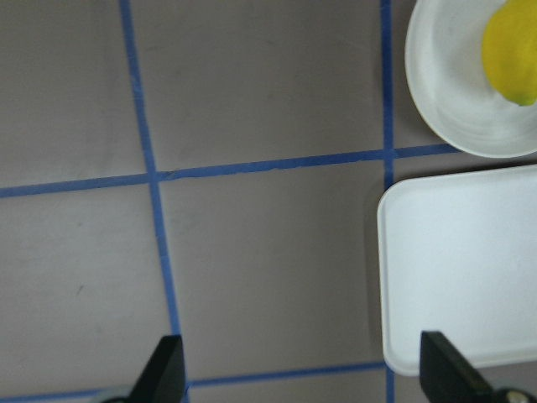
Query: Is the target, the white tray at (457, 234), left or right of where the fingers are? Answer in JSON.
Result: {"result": "right"}
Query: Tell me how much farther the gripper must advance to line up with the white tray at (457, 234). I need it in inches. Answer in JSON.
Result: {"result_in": 10.1}
